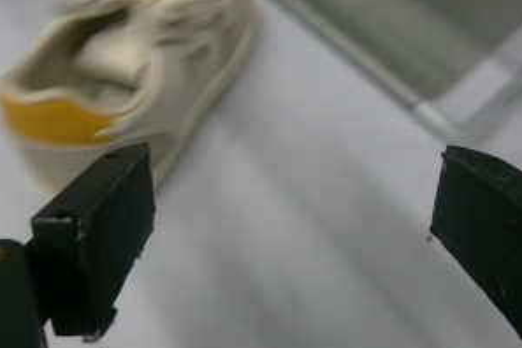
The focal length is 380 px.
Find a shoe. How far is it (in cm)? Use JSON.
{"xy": [120, 78], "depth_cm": 16.6}
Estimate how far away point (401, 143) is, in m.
0.203
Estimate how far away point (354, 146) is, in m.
0.200
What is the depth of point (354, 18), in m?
0.244
